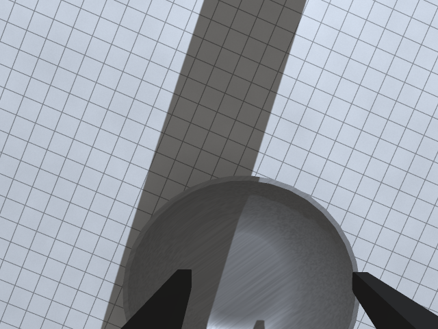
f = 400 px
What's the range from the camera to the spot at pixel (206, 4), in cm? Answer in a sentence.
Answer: The z-distance from the camera to the spot at pixel (206, 4) is 27 cm.
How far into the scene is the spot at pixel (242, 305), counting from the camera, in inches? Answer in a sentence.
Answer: Relative to the camera, the spot at pixel (242, 305) sits at a depth of 11 in.
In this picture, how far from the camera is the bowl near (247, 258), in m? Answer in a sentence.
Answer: The camera is separated from the bowl near (247, 258) by 0.28 m.
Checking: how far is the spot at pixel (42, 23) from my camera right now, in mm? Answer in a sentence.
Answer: In this image, the depth of the spot at pixel (42, 23) is roughly 270 mm.
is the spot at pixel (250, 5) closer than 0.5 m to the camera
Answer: Yes.
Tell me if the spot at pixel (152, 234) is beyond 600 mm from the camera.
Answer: No.
